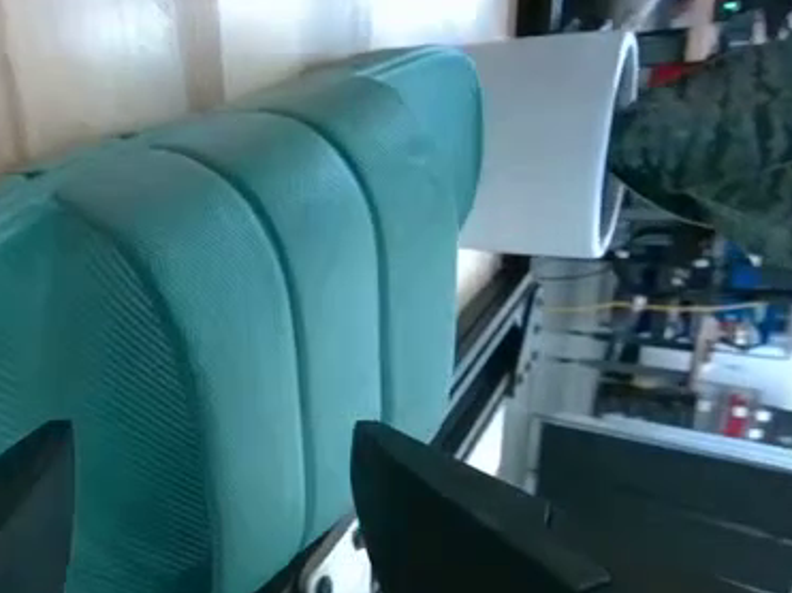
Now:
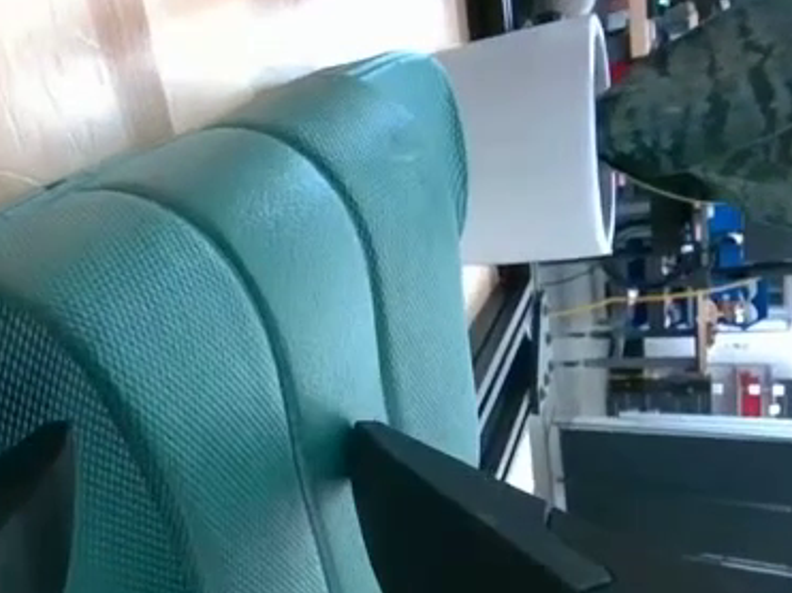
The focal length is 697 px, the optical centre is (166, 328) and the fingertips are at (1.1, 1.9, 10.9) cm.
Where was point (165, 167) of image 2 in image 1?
[218, 138]
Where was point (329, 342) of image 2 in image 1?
[339, 313]
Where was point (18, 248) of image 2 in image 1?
[103, 188]
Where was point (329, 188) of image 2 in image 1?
[353, 181]
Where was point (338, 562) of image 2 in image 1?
[318, 476]
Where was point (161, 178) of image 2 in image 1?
[215, 147]
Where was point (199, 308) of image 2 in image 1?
[241, 263]
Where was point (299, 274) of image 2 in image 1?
[321, 254]
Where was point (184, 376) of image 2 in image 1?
[222, 313]
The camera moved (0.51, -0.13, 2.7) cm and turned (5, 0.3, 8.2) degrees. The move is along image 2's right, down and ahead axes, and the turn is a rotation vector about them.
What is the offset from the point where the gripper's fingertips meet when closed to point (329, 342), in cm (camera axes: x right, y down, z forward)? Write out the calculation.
Same point in image 1: (339, 313)
Lens distortion: small
With the camera's turn undone = (339, 313) rotated by (-5, -0.3, -8.2) degrees = (336, 349)
Shift in x = 336 - 329 = 7 px, too small to triangulate
Estimated depth: about 11.5 cm
Right of the camera = (x - centre x) * depth / focal length = (329 - 166) * 11.5 / 697 = 2.7 cm
Down from the camera = (y - centre y) * depth / focal length = (342 - 328) * 11.5 / 697 = 0.2 cm
From the fingertips = (right, down, depth) - fingertips = (2.7, 0.2, 11.5) - (1.1, 1.9, 10.9) = (1.6, -1.7, 0.6) cm
If I closed now, would that point be between the fingertips? maybe
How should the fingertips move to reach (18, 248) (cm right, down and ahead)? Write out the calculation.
Same point in image 1: (103, 188)
Lens distortion: small
With the camera's turn undone = (103, 188) rotated by (-5, -0.3, -8.2) degrees = (85, 261)
Shift in x = 85 - 18 = 67 px
Pixels from centre = 85 - 166 = -81 px
Depth = (focal length * move right - pixels from centre * move ahead) / shift = (697 * 0.51 - (-81) * 2.7) / 67 = (355.47 - (-218.7)) / 67 = 574.17 / 67 = 8.6 cm
Right of the camera = (x - centre x) * depth / focal length = (18 - 166) * 8.6 / 697 = -1.8 cm
Down from the camera = (y - centre y) * depth / focal length = (248 - 328) * 8.6 / 697 = -1.0 cm
From the fingertips = (right, down, depth) - fingertips = (-1.8, -1.0, 8.6) - (1.1, 1.9, 10.9) = (-2.9, -2.9, -2.3) cm
If I closed now, would that point be between the fingertips? no
